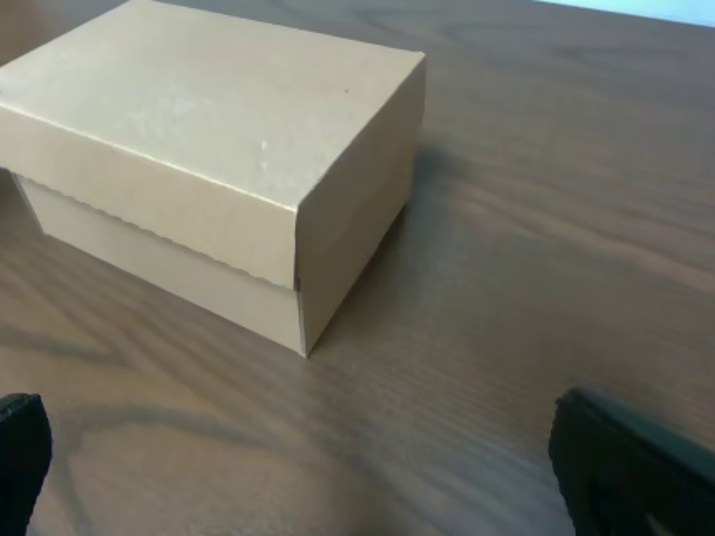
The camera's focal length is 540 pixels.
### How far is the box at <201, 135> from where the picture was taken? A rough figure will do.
Relative to the camera, the box at <201, 135> sits at a depth of 0.22 metres.

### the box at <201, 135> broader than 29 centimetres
no

